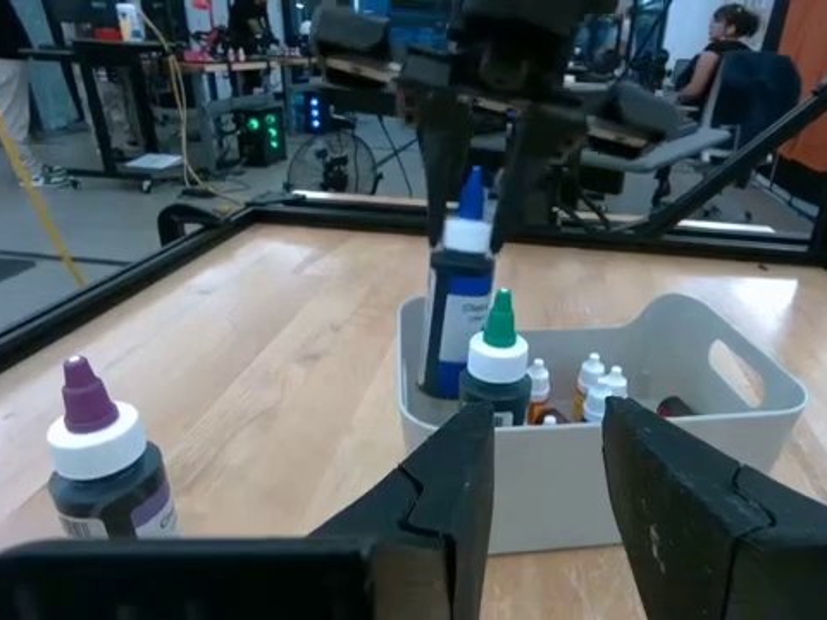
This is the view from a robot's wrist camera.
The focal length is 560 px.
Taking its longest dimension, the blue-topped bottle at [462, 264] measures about 119 millimeters.
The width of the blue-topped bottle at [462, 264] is 31 millimeters.
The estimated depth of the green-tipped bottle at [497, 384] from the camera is 243 millimeters.
